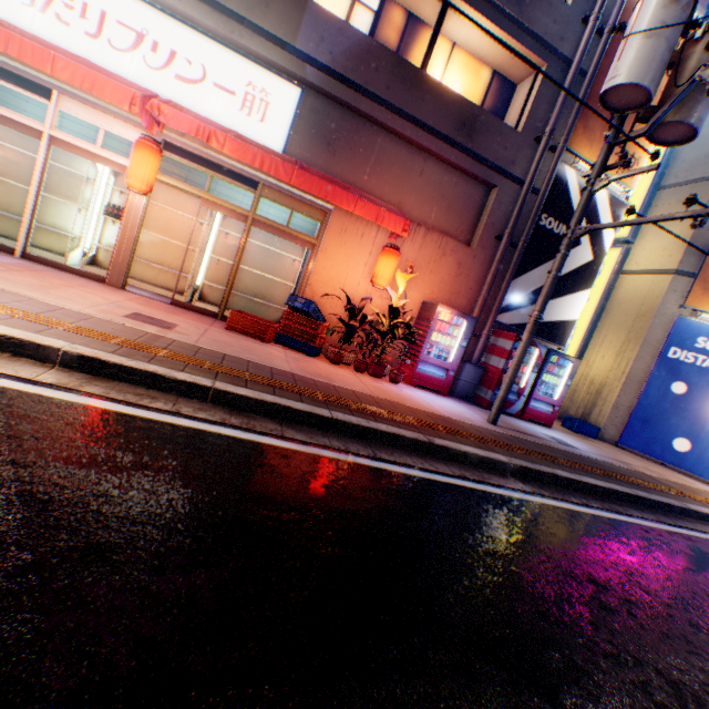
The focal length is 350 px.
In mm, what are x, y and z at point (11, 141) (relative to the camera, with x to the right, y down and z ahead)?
(-7549, -4695, 7805)

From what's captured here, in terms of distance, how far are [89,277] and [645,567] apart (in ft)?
32.7

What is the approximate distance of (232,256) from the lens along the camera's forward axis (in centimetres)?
945

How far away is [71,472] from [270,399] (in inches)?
80.5

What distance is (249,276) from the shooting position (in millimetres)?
9664

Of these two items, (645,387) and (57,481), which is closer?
(57,481)

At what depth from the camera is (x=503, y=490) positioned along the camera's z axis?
445 centimetres

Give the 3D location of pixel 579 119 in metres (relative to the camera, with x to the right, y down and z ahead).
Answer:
(5.68, -5.93, 8.93)

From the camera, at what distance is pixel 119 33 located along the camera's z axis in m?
6.62

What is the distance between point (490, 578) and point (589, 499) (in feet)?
12.6

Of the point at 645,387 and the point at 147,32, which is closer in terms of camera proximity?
the point at 147,32

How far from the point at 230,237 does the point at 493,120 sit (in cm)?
715

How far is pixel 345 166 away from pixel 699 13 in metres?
10.5

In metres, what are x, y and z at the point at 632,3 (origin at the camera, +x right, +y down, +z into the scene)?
(6.76, -8.55, 8.64)

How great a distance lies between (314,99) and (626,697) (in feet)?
31.9

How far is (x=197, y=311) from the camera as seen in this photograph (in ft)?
26.1

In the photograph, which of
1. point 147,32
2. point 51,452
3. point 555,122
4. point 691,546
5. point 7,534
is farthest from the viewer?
point 555,122

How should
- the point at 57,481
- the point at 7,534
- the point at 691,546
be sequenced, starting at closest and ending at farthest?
the point at 7,534 → the point at 57,481 → the point at 691,546

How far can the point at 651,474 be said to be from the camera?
8477 mm

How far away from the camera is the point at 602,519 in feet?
15.5

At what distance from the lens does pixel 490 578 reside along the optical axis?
2561 mm

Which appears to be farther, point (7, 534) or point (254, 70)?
point (254, 70)

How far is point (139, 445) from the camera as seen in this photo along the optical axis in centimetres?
262
